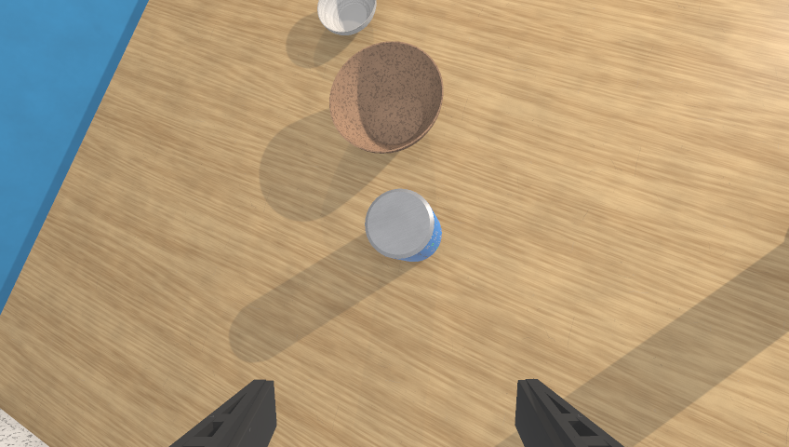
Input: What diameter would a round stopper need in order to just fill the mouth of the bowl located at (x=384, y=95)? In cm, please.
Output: 14
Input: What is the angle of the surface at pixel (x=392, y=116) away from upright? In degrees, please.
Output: 90
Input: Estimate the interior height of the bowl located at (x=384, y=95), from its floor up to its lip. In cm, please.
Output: 6
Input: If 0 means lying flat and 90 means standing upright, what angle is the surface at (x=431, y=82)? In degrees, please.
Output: 63
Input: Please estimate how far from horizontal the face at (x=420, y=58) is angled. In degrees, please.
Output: 73
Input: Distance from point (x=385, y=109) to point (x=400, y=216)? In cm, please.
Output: 20
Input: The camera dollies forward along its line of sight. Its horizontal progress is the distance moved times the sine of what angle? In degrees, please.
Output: 14
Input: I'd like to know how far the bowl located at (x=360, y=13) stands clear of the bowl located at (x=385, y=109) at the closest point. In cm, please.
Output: 7
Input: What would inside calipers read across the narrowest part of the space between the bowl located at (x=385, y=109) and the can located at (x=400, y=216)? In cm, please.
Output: 6
